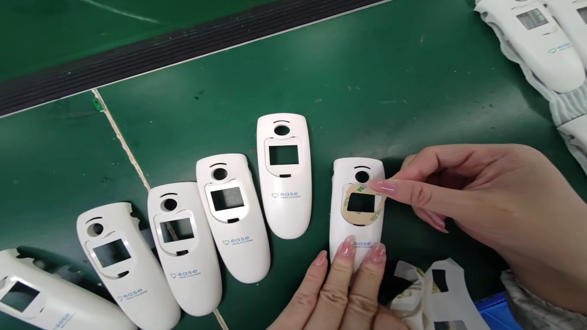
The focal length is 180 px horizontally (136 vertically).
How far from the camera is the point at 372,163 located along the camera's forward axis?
15.0 centimetres

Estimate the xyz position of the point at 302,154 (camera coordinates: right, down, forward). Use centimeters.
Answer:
(0.7, -1.1, 14.8)

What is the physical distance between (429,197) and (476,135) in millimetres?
123

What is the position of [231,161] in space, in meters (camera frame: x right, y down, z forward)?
(-0.050, -0.004, 0.148)

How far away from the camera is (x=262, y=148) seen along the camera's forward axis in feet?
0.485

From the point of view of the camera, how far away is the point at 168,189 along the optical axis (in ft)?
0.472

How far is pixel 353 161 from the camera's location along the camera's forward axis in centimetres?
14.9

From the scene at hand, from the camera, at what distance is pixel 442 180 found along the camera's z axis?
0.137 meters

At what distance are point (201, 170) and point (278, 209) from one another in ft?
0.242

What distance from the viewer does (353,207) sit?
0.159m

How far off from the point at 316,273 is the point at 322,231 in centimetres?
4.2

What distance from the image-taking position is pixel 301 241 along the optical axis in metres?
0.154

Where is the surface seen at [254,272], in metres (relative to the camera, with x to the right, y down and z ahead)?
(-0.030, 0.111, 0.140)

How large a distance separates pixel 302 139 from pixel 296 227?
0.308 feet

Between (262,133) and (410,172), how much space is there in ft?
0.378

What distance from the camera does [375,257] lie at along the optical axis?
0.130m

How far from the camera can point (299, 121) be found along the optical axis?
0.154m

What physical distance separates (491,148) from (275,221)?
0.154 metres
